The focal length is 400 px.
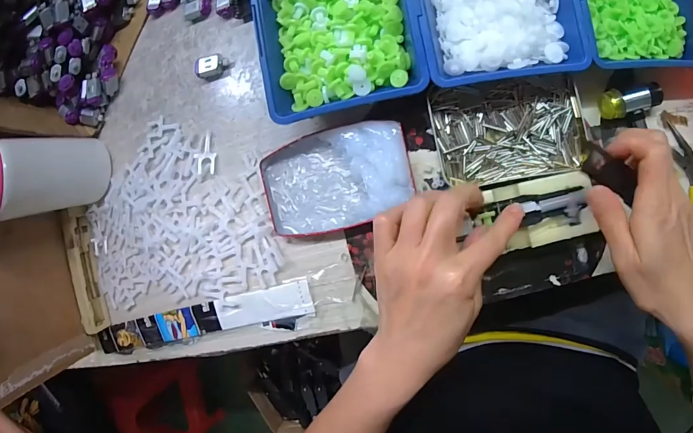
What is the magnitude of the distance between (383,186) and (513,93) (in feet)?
0.417

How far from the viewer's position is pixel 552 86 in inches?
10.76

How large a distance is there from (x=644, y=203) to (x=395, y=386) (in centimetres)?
20.2

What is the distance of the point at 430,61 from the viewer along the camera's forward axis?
26.0 centimetres

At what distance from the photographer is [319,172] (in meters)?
0.334

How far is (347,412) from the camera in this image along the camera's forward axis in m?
0.267

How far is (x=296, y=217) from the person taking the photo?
1.121 ft

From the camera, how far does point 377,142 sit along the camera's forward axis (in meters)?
0.304

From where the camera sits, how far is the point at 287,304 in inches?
13.78

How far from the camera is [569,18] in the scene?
0.238 meters

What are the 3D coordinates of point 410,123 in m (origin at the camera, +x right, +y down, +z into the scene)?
(0.050, -0.076, 0.315)

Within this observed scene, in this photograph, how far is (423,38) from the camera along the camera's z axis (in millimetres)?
258

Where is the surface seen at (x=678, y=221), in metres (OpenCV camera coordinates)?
(0.202, -0.001, 0.181)

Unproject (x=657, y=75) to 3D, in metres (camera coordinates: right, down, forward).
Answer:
(0.266, -0.137, 0.258)

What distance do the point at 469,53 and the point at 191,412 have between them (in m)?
1.171
